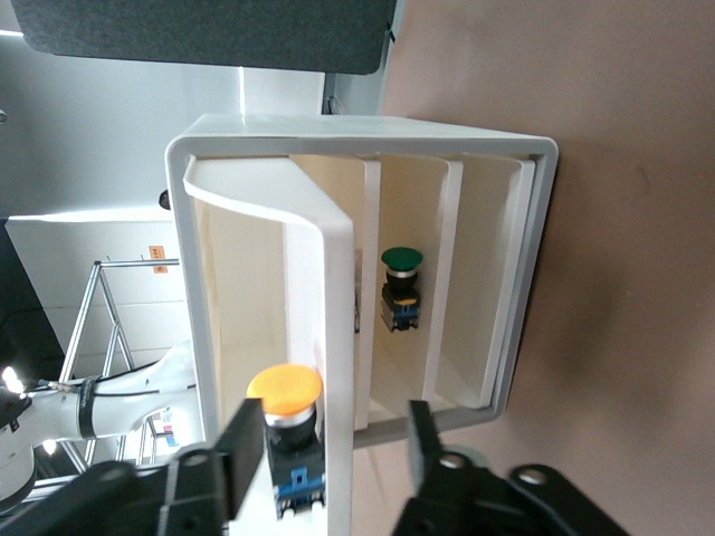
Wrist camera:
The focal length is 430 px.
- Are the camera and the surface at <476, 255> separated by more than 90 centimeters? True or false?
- False
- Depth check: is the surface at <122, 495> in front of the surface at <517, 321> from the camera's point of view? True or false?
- True
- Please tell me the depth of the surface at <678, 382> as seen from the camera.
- About 26.4 centimeters from the camera.
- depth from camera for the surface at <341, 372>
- It's roughly 18.3 centimeters from the lens.
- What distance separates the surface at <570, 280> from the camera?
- Roughly 34.7 centimeters from the viewpoint.
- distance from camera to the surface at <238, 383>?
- It's about 38.0 centimeters away.
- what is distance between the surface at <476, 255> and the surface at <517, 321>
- Approximately 7.2 centimeters.
